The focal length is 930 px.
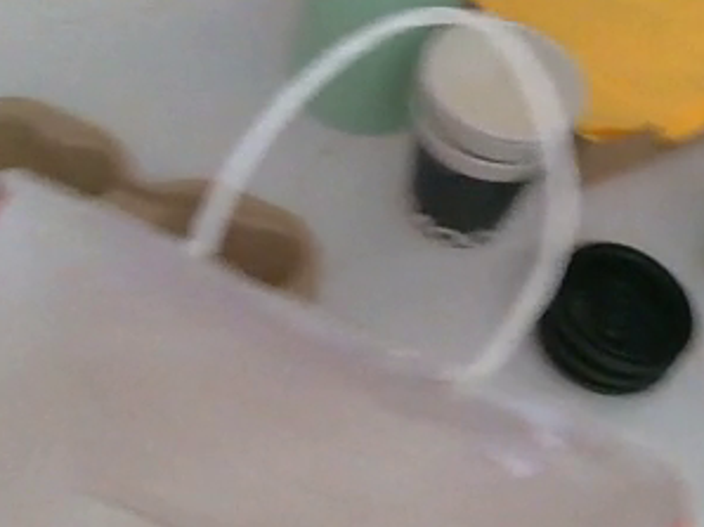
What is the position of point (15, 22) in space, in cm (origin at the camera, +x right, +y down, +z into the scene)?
(-22.6, -16.3, 64.2)

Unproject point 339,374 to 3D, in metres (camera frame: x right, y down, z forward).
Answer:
(-0.004, 0.034, 0.286)

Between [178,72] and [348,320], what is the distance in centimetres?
21.7

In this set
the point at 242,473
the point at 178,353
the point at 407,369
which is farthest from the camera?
the point at 242,473

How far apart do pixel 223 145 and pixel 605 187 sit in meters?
0.261

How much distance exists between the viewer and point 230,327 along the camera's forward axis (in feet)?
0.938

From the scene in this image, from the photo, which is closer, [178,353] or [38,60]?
[178,353]

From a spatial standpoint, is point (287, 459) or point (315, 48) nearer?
point (287, 459)

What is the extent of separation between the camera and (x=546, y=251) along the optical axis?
0.595 metres

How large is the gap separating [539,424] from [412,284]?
12.22 inches

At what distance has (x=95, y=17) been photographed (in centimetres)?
65.4

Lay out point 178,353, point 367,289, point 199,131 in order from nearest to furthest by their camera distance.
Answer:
1. point 178,353
2. point 367,289
3. point 199,131

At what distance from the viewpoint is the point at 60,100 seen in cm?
61.1

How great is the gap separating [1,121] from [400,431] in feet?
1.023

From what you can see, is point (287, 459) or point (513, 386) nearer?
point (287, 459)

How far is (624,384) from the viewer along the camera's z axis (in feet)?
1.705

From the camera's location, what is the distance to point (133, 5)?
66.4 cm

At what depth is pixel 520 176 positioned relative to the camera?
50.6 cm

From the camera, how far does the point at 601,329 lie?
532mm

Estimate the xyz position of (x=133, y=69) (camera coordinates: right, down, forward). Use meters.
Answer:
(-0.146, -0.130, 0.634)

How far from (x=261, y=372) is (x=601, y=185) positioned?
1.303 ft

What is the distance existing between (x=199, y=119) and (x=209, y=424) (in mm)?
312

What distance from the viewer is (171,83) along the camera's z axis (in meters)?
0.631
